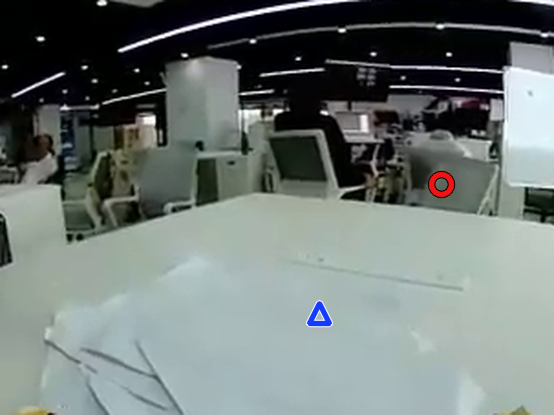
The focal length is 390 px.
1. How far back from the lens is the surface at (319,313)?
42.9 cm
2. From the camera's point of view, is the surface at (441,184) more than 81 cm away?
yes
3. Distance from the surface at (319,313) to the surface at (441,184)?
109.2 cm
